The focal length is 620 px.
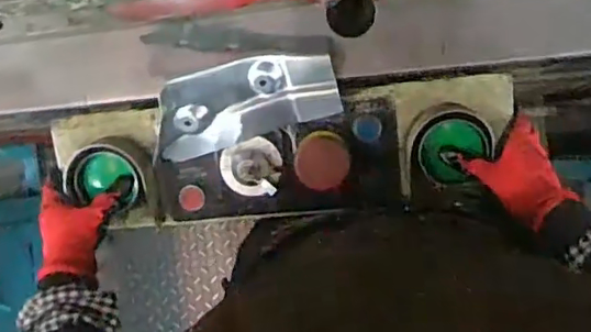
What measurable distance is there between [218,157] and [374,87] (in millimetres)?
183

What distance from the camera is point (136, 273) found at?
1.40m

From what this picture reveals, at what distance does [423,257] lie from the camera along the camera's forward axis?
2.191 ft

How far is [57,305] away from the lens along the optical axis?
0.55 m

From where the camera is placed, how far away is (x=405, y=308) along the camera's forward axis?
67.8 centimetres

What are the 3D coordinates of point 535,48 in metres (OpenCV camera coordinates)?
(0.401, -0.196, 1.032)

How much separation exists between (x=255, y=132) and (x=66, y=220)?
0.712 feet

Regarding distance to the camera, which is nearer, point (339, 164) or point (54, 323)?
point (54, 323)

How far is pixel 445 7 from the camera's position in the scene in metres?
0.62

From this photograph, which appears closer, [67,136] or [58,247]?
[58,247]

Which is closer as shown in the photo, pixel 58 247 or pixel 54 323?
pixel 54 323

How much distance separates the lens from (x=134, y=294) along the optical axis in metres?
1.40

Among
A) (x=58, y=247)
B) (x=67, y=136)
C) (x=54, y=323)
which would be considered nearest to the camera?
(x=54, y=323)

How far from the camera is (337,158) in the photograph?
655mm

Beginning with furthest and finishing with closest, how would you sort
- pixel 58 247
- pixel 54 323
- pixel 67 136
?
1. pixel 67 136
2. pixel 58 247
3. pixel 54 323

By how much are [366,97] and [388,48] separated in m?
0.05

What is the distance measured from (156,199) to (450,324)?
34.4 centimetres

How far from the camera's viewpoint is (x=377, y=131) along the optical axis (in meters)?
0.65

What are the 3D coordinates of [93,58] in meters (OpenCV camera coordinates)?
(-0.240, -0.127, 0.734)

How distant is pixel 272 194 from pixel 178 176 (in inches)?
4.48

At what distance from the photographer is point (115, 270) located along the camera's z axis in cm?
139.6

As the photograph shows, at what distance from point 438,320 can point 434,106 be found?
228 mm

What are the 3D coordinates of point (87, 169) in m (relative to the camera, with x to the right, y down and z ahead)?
(-0.232, 0.004, 0.689)
